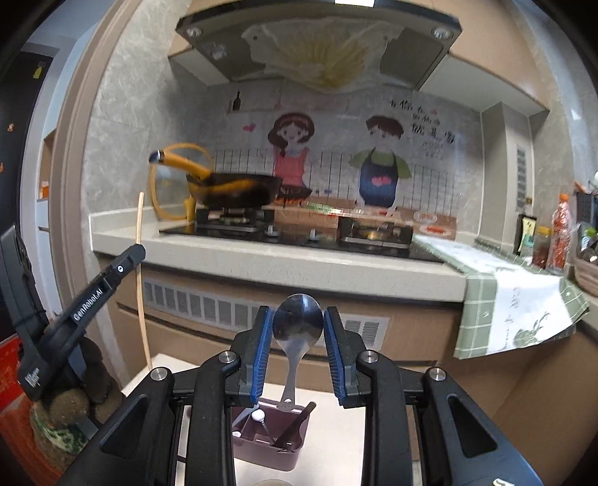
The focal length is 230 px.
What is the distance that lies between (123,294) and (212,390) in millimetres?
660

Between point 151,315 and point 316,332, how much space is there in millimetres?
586

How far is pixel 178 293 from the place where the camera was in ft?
1.554

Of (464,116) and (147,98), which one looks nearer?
(147,98)

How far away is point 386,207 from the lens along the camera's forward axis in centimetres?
90.1

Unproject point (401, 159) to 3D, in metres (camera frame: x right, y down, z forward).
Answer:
(0.437, -0.398, 0.843)

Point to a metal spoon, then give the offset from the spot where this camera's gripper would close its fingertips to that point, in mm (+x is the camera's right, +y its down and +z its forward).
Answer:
(297,328), offset (-1, 5, -6)

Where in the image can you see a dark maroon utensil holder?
(271,445)

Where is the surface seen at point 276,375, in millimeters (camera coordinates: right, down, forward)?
(-49, 282, 481)

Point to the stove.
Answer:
(283,229)

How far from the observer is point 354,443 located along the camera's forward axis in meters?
0.326

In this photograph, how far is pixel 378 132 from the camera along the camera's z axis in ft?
2.734

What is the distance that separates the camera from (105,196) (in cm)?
50.1

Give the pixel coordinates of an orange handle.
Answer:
(231, 186)

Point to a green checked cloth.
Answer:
(516, 299)

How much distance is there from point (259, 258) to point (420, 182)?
80.6 cm

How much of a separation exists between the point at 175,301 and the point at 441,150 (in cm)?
113.1

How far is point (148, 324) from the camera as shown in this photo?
1.711ft

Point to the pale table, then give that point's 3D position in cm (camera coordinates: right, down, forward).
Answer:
(336, 448), at (7.3, 37.0, 31.8)

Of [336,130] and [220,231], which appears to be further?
[336,130]

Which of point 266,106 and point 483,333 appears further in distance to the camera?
point 266,106

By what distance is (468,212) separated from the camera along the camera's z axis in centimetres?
83.3

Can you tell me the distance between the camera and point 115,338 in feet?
1.863
